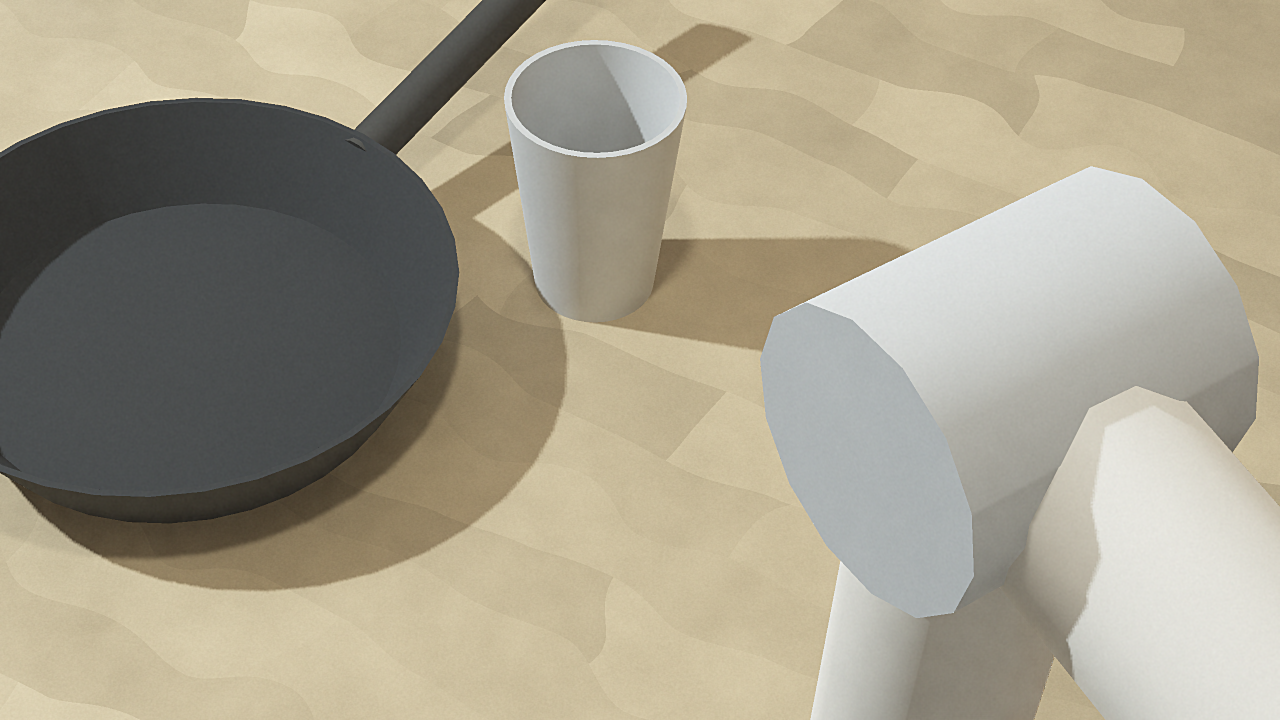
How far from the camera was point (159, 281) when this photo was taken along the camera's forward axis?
1.019 meters

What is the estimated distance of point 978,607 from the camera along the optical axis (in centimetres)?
50.7

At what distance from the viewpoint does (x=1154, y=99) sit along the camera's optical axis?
1.127 meters

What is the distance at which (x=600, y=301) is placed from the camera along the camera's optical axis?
1.001 m

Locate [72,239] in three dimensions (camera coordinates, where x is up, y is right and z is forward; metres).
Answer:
(0.055, -0.259, 1.036)

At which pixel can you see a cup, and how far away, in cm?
[595, 195], 94.5 cm

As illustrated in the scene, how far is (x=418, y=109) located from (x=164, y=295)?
143 mm

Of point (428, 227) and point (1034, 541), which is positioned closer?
point (1034, 541)

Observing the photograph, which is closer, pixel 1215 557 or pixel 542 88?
pixel 1215 557

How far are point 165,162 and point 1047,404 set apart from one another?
26.45 inches

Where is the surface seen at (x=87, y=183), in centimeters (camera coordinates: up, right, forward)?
(8.0, -25.2, 103.8)

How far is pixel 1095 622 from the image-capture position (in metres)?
0.452

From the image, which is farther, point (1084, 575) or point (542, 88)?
point (542, 88)

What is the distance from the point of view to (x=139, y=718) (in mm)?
861

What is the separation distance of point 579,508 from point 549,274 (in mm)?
116

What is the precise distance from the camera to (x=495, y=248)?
1.044 meters

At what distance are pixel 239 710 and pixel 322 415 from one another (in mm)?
149

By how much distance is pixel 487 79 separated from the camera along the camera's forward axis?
1.128 m
